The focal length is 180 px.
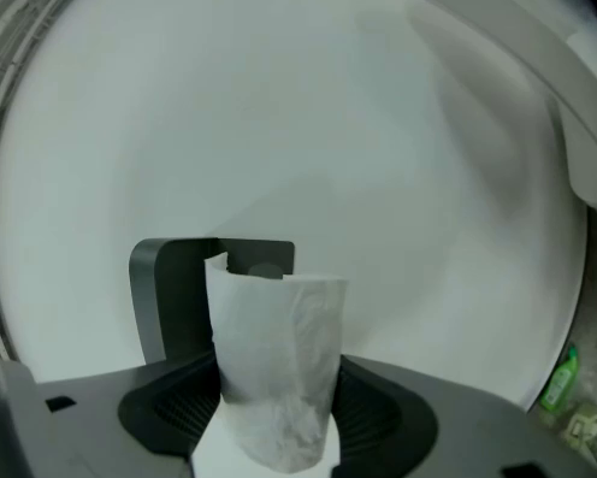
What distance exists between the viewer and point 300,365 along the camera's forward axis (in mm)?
64

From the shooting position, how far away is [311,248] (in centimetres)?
17.4

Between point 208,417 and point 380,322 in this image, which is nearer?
point 208,417

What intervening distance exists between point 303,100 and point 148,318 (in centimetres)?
23.3

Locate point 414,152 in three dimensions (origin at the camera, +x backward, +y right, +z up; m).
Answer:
(-0.173, 0.123, 0.092)

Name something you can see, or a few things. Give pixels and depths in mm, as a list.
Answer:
- white toilet paper roll (278,361): 63 mm
- black toilet paper holder (173,289): 98 mm

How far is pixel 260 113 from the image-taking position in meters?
0.170

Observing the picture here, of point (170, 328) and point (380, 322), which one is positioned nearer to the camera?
point (170, 328)

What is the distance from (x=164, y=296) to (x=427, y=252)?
0.238 meters

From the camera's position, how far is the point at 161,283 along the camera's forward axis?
8.7cm

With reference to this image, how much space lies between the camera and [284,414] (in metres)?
0.061

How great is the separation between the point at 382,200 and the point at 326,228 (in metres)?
0.062

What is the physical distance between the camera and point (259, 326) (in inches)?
2.49

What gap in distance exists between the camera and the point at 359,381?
58 millimetres

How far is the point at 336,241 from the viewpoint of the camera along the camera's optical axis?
0.175m

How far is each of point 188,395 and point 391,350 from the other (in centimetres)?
21.6

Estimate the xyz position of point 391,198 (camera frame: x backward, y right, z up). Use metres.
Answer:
(-0.175, 0.092, 0.042)
